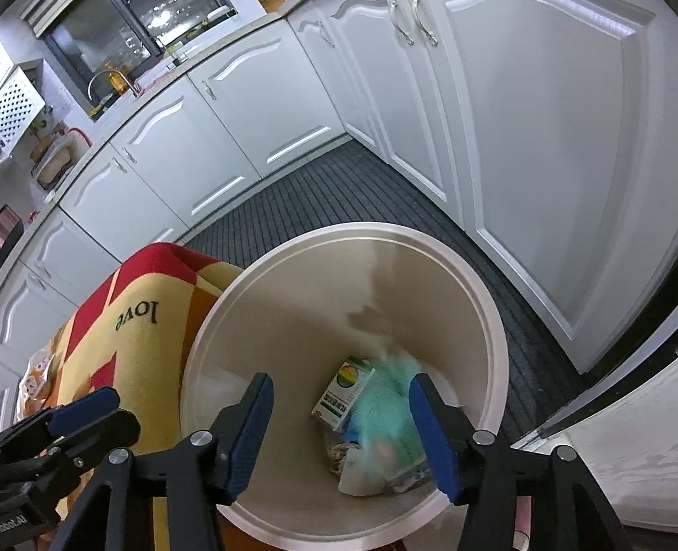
Measured from the camera, the point at 534,461 is 2.4 inches away.
Seen from the camera, the point at 205,79 lies at a depth of 37.3 inches.
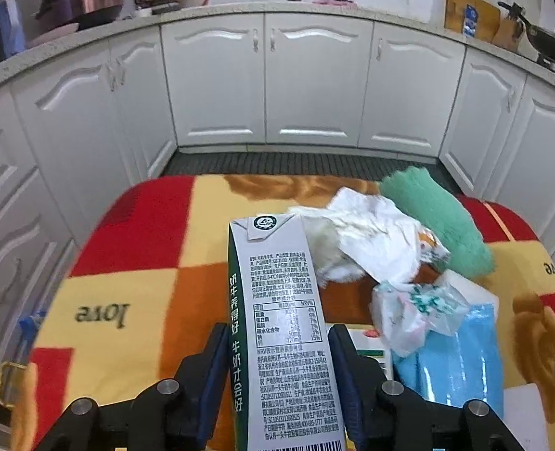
Measured from the camera, the point at 316,308 is 4.0 inches away.
Seen from the camera, the point at 443,422 lies at a depth of 2.2 inches.
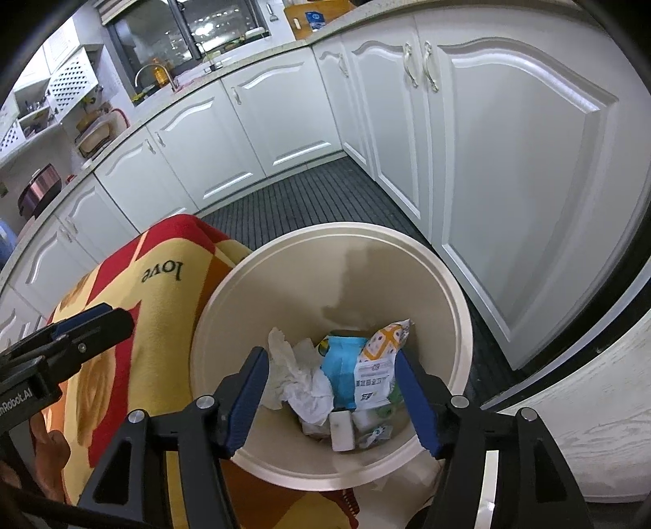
Measured from the camera, the point at 330,382 is 14.5 inches away.
Seen from the camera, the point at 429,273 lies at a depth of 8.8 inches.
